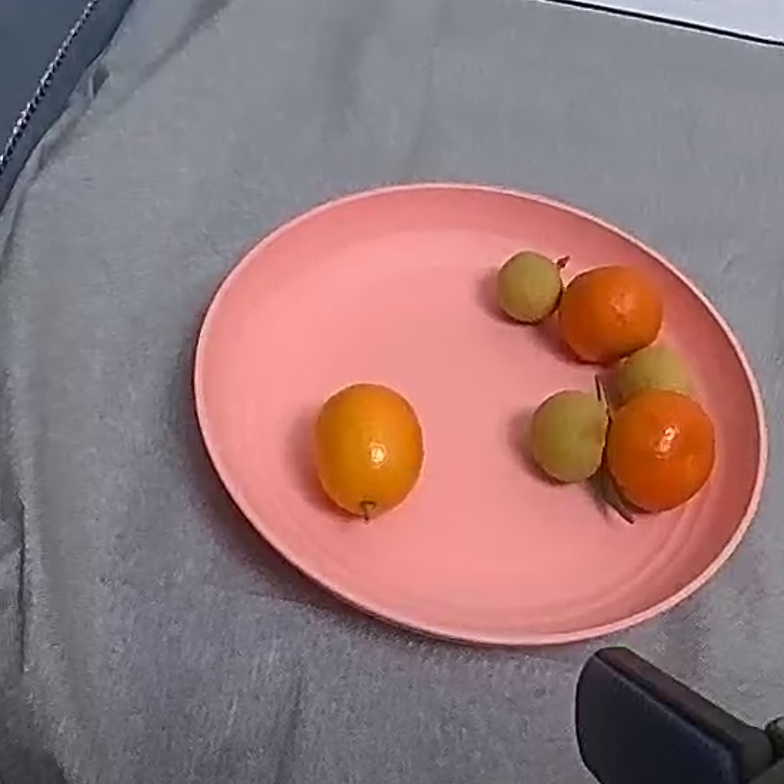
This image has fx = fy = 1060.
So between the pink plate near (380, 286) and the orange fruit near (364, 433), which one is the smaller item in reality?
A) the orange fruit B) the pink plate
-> A
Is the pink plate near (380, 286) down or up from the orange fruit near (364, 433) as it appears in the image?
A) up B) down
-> A
